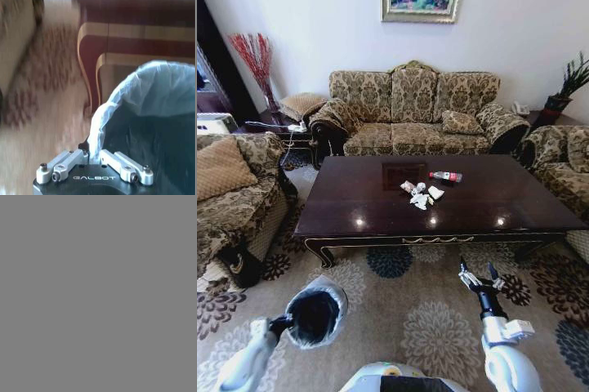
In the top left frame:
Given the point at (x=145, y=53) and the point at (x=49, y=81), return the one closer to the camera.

The point at (x=145, y=53), it seems.

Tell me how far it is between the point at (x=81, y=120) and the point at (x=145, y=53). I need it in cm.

Straight line: 46.0 cm.

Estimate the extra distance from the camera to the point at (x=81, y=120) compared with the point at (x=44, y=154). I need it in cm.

Roughly 13.3 cm farther from the camera.

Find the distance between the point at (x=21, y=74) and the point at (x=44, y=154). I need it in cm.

About 47.9 cm apart.

